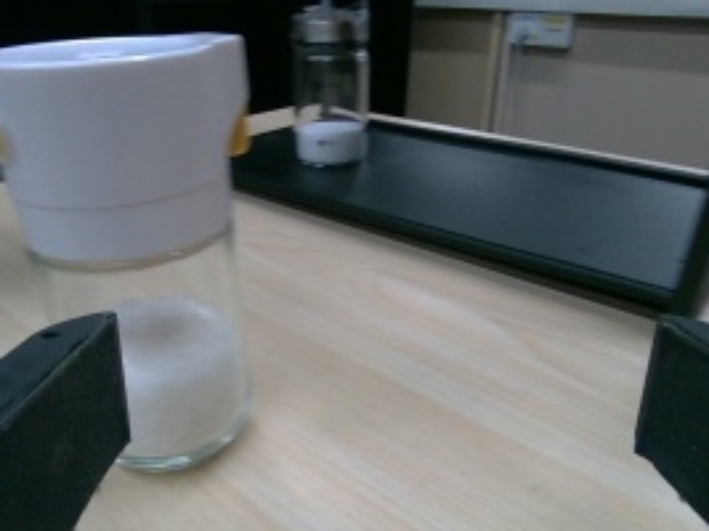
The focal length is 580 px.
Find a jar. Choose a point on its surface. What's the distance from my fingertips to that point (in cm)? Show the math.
Where the fingertips would meet: at (374, 331), depth ≈ 11.2 cm
Jar: at (330, 30), depth ≈ 40.8 cm
Forward = object depth - fingertip depth = 40.8 - 11.2 = 29.6 cm
Right of the fingertips ≈ -0.7 cm
Down from the fingertips ≈ -19.6 cm
Total distance = √(forward² + right² + down²) = √(29.6² + (-0.7)² + (-19.6)²) = 35.5 cm
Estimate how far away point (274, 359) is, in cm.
25.0
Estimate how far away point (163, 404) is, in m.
0.175
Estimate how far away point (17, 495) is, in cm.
6.4
